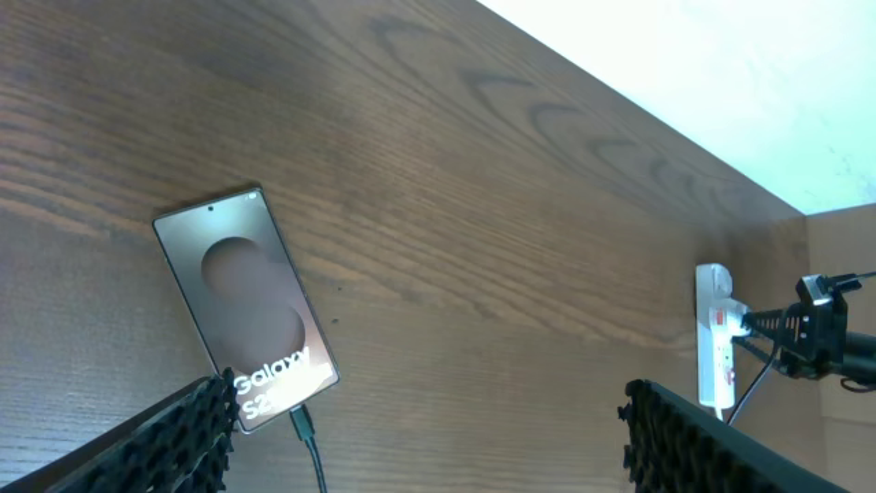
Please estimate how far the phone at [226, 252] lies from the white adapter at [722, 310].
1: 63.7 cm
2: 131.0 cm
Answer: 1
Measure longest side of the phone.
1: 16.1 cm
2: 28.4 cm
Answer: 1
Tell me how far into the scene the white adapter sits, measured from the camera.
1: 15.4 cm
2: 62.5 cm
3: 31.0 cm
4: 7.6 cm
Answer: 2
